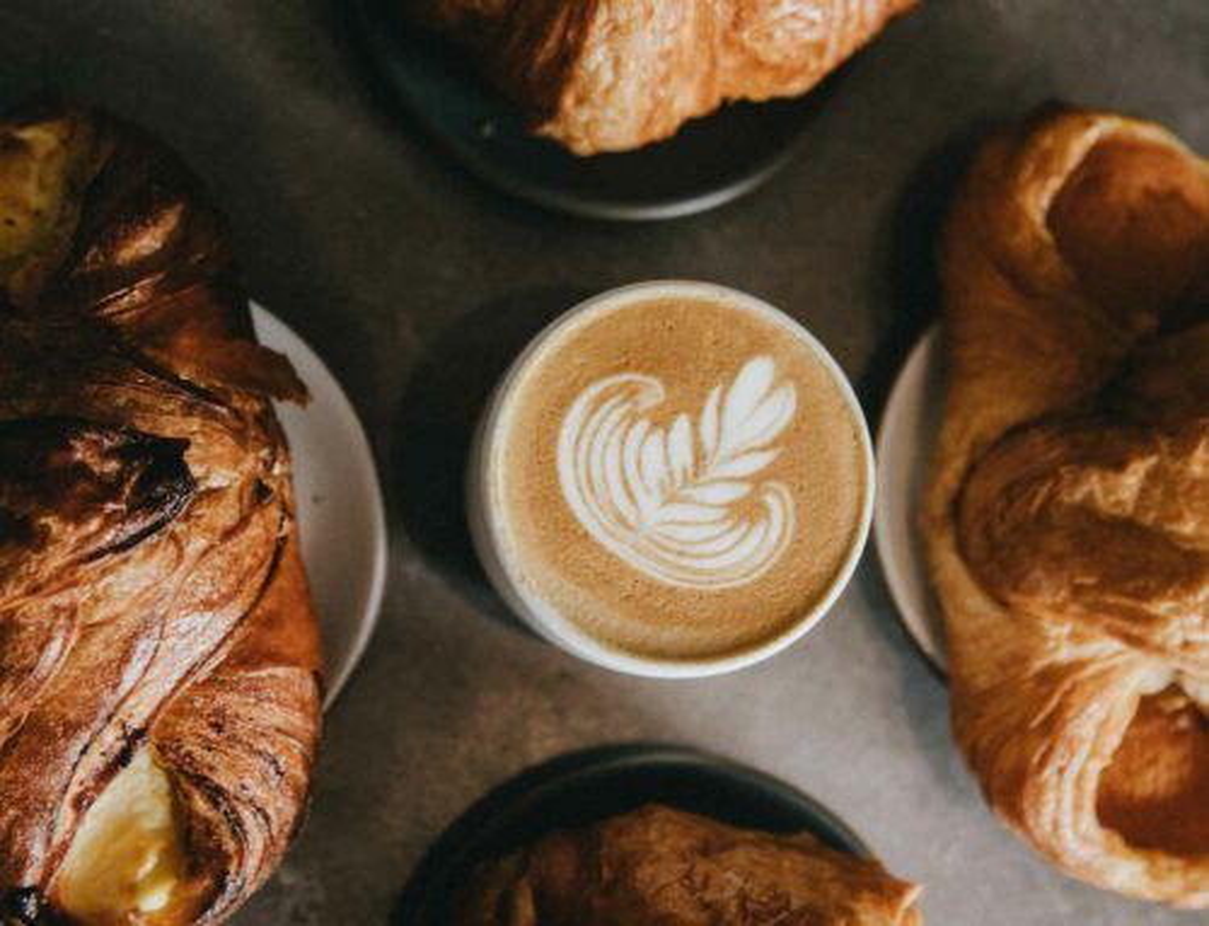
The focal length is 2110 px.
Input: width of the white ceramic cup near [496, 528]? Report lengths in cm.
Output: approx. 8.9 cm
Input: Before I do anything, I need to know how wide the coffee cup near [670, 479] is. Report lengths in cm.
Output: approx. 8.9 cm
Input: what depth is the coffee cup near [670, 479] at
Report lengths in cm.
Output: approx. 46.2 cm
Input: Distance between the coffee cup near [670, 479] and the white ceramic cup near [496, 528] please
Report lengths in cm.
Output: approx. 4.0 cm
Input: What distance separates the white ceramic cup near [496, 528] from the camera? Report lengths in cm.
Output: approx. 45.7 cm
